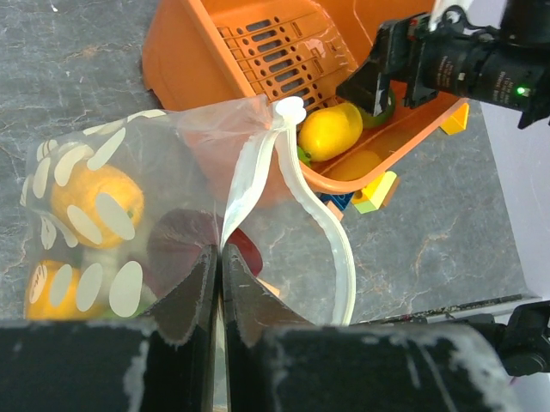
Camera's-eye view: which sideways move, left or right, would risk hitting the wrinkled yellow-orange round fruit at pixel (x=98, y=205)? Answer: left
Suppose wrapping paper unrolled sideways across the frame reached the green fruit at pixel (x=371, y=120) first and the wrinkled yellow-orange round fruit at pixel (x=98, y=205) second. Which edge, left or right, did it start at? Answer: right
In a depth map from this camera where larger values mean farther, would the green fruit at pixel (x=371, y=120) have a larger value than the wrinkled yellow-orange round fruit at pixel (x=98, y=205)? Answer: yes
